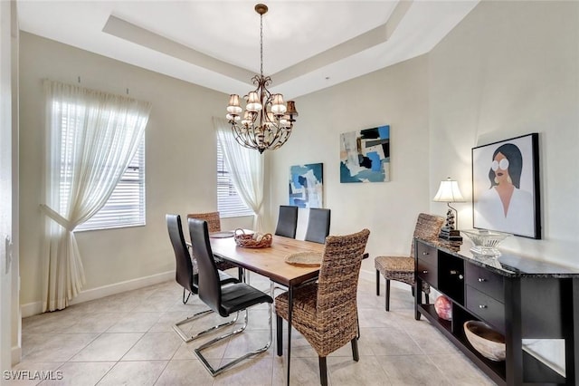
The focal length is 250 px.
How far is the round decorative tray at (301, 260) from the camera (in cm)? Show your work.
Edges: (285, 259), (322, 259)
True span: about 29.8 cm
Span in the image = 322 - 285 = 37 px
Depth = focal length * true span / span in the image = 250 * 29.8 / 37 = 201.4 cm
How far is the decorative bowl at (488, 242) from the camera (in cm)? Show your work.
Edges: (461, 231), (505, 238)
True span: about 33.8 cm
Span in the image = sqrt((505 - 461)^2 + (238 - 231)^2) = 45 px
Depth = focal length * true span / span in the image = 250 * 33.8 / 45 = 187.8 cm
